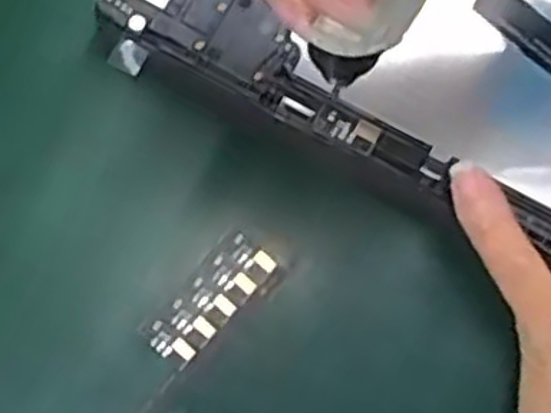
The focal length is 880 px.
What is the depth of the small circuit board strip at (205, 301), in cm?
30.5
